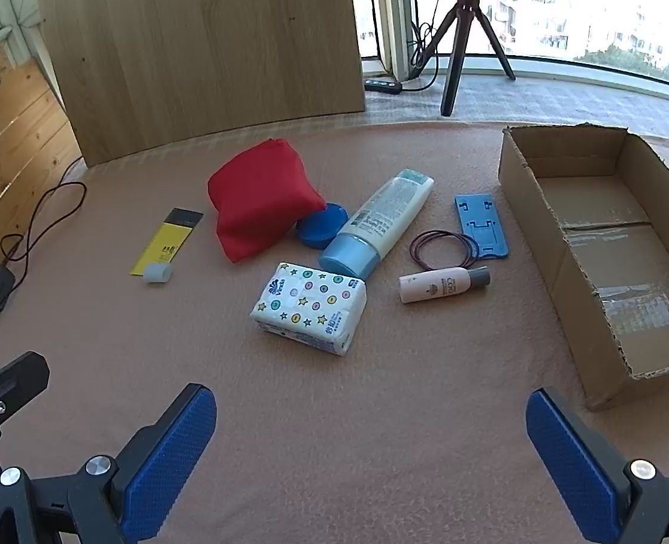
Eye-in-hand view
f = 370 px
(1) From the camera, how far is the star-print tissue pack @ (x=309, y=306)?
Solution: The star-print tissue pack @ (x=309, y=306) sits 26.6 cm from the camera.
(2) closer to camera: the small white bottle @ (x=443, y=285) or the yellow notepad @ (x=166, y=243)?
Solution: Of the small white bottle @ (x=443, y=285) and the yellow notepad @ (x=166, y=243), the shallower in depth is the small white bottle.
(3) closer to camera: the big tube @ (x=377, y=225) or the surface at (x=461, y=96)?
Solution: Of the surface at (x=461, y=96) and the big tube @ (x=377, y=225), the one nearer the lens is the big tube @ (x=377, y=225).
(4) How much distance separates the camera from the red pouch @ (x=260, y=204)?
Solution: The red pouch @ (x=260, y=204) lies at roughly 32.8 cm from the camera.
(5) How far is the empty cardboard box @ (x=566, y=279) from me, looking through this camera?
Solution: In camera coordinates, the empty cardboard box @ (x=566, y=279) has a depth of 22.4 cm.
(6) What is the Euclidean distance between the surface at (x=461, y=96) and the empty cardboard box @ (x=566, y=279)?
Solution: The distance from the surface at (x=461, y=96) to the empty cardboard box @ (x=566, y=279) is 37.8 cm.
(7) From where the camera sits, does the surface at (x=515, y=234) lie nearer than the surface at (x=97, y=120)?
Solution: yes
